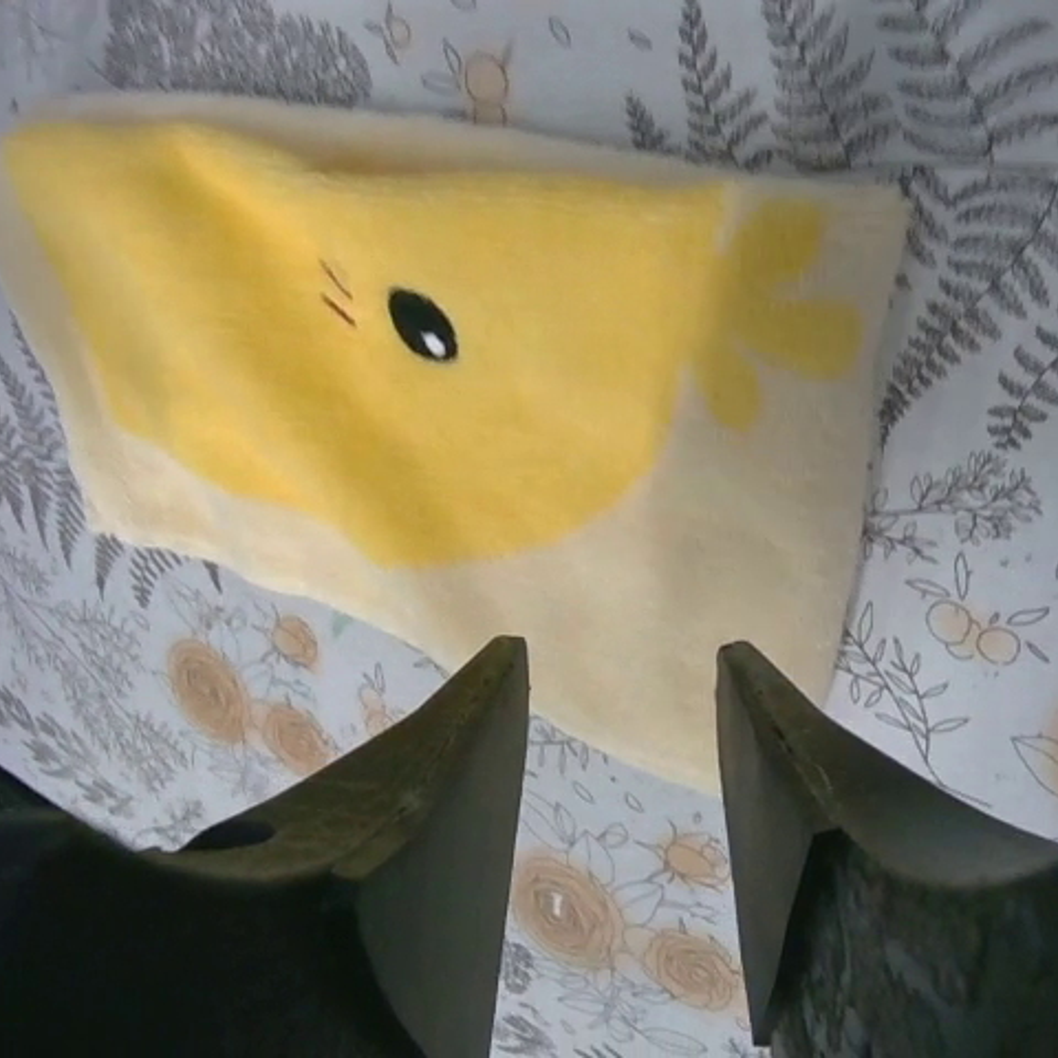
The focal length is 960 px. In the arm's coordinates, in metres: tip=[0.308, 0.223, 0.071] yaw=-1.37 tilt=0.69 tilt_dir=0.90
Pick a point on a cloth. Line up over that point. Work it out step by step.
Cloth: pixel (457, 362)
Spot straight below the gripper: (748, 539)
Offset right in the image ≈ -0.065 m
Offset up in the image ≈ 0.031 m
Image right, in the arm's axes = (cos(yaw), sin(yaw)) = (cos(-1.37), sin(-1.37)) = (0.199, -0.980)
Image up, in the arm's axes = (-sin(yaw), cos(yaw)) = (0.980, 0.199)
Move = offset right * image right + offset up * image up = -0.065 * (0.199, -0.980) + 0.031 * (0.980, 0.199) = (0.017, 0.070) m
Goal = tip + move = (0.308, 0.223) + (0.017, 0.070) = (0.325, 0.293) m
Distance to move = sqrt(0.017^2 + 0.070^2) = 0.072 m
Lined up already (within 0.02 m)? 0.072 >= 0.02, so no
